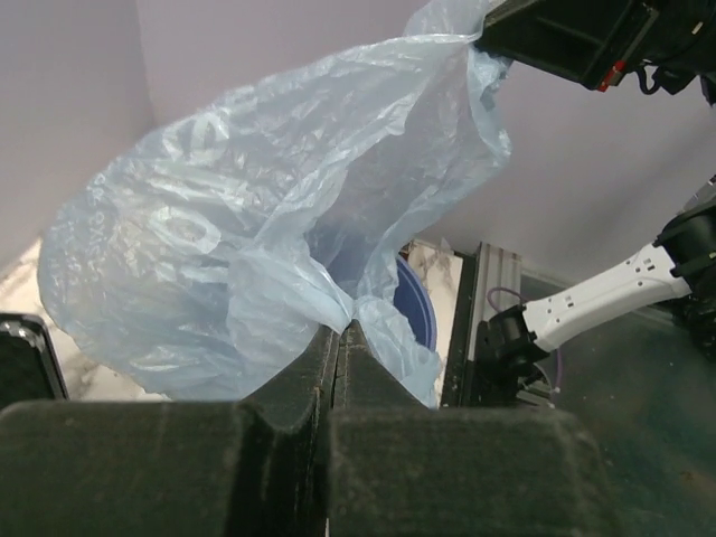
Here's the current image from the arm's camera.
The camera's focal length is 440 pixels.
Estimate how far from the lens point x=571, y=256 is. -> 89.6 cm.
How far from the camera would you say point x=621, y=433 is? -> 72.0 cm.
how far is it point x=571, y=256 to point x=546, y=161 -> 23.0 cm.
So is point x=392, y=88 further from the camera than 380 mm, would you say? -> No.
